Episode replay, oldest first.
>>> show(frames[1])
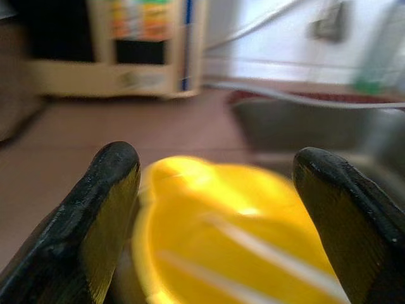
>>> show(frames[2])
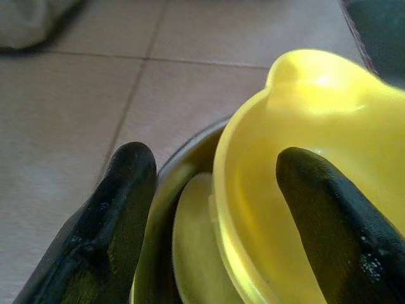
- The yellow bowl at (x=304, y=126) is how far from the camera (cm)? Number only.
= 14.3
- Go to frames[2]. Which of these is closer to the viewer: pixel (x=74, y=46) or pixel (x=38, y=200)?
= pixel (x=38, y=200)
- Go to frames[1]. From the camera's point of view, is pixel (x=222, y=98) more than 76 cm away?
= No.
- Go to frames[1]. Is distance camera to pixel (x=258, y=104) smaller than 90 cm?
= Yes.
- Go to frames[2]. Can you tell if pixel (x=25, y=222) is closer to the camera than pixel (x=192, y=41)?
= Yes.
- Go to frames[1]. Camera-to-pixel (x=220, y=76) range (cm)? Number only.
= 53.4
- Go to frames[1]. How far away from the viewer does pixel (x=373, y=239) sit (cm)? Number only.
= 6.2
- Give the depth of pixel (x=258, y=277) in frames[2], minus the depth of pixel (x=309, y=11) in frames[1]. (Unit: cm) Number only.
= -42.2
